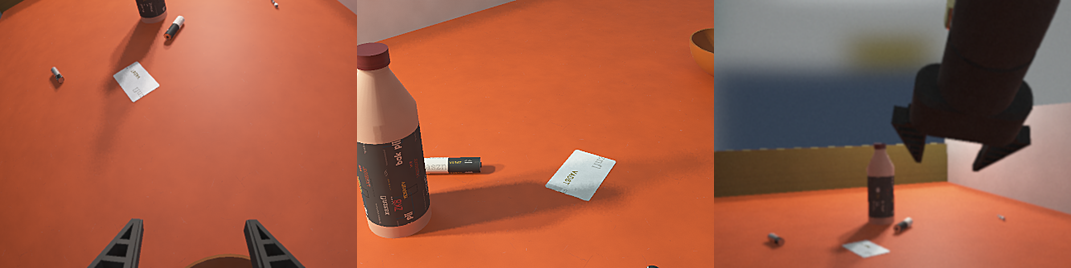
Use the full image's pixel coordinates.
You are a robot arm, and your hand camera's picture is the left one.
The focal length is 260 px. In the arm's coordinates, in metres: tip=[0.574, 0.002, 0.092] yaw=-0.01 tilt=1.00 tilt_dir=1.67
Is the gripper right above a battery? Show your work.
Battery: at (174, 28)
Going straight down, the gripper lands at: (209, 252)
Offset right in the image: about -0.052 m
Offset up in the image: about 0.406 m
Image right, in the arm's axes = (cos(yaw), sin(yaw)) = (cos(-0.01), sin(-0.01)) = (1.000, -0.010)
Image up, in the arm's axes = (-sin(yaw), cos(yaw)) = (0.010, 1.000)
Move = offset right * image right + offset up * image up = -0.052 * (1.000, -0.010) + 0.406 * (0.010, 1.000) = (-0.048, 0.407) m
New position = tip + move = (0.574, 0.002) + (-0.048, 0.407) = (0.526, 0.409) m
Distance to move = sqrt((-0.048)^2 + 0.407^2) = 0.410 m
Lined up (within 0.02 m)? 0.410 >= 0.02, so no
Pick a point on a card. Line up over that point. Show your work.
Card: at (136, 81)
Going straight down, the gripper lands at: (209, 252)
Offset right in the image: about -0.119 m
Offset up in the image: about 0.281 m
Image right, in the arm's axes = (cos(yaw), sin(yaw)) = (cos(-0.01), sin(-0.01)) = (1.000, -0.010)
Image up, in the arm's axes = (-sin(yaw), cos(yaw)) = (0.010, 1.000)
Move = offset right * image right + offset up * image up = -0.119 * (1.000, -0.010) + 0.281 * (0.010, 1.000) = (-0.116, 0.282) m
New position = tip + move = (0.574, 0.002) + (-0.116, 0.282) = (0.458, 0.284) m
Distance to move = sqrt((-0.116)^2 + 0.282^2) = 0.305 m
Lined up before the move (within 0.02 m)? 0.305 >= 0.02, so no
